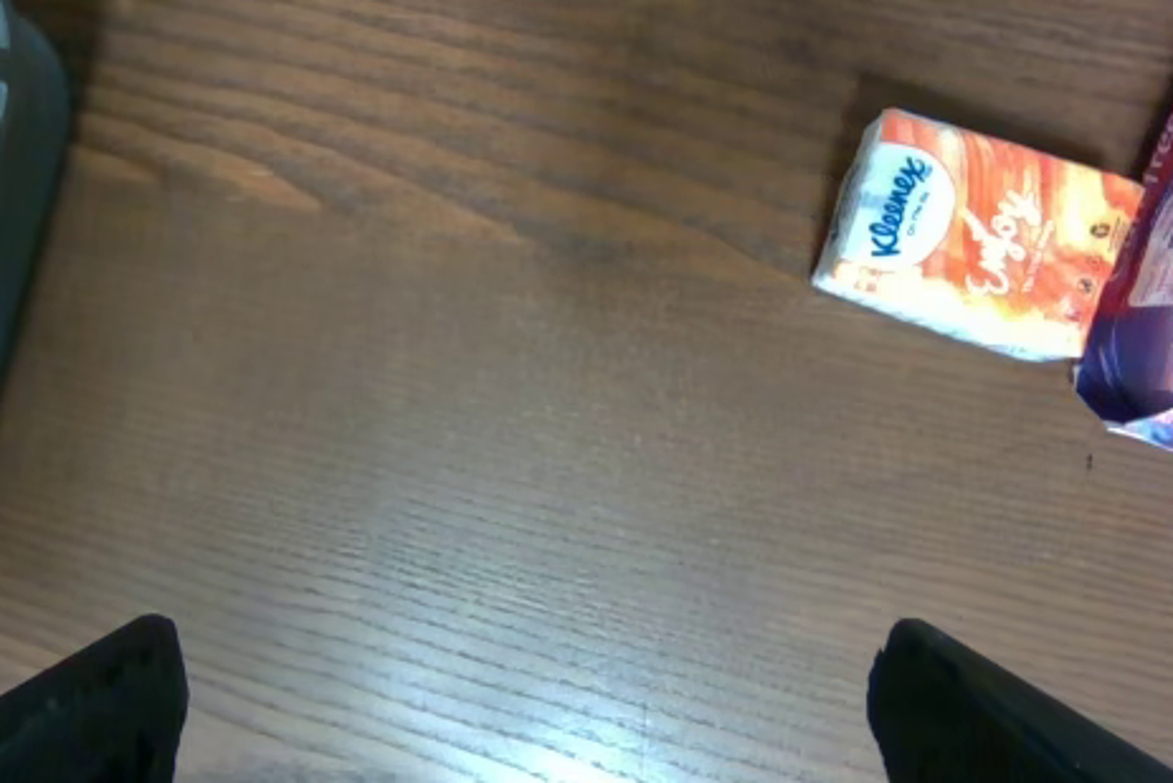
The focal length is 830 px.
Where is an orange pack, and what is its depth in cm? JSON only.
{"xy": [981, 229], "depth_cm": 22.9}
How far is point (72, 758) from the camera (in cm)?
7.7
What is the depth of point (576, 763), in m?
0.271
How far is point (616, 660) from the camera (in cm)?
27.0
